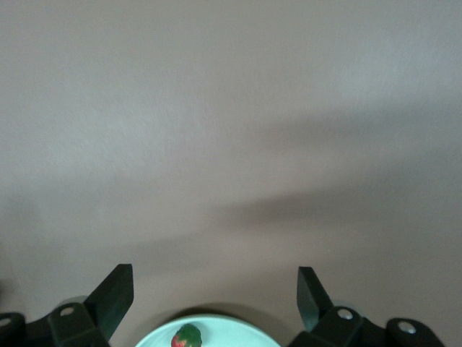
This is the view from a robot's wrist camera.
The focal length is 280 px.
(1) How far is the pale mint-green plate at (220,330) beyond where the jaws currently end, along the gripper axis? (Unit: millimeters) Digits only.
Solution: 134
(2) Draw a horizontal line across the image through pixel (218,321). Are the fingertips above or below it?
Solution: above
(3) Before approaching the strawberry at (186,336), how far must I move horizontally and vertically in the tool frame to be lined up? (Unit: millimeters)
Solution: left 39, down 115
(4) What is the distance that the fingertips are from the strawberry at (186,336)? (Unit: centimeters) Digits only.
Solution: 16.7
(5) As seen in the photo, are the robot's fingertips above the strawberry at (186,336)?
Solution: yes
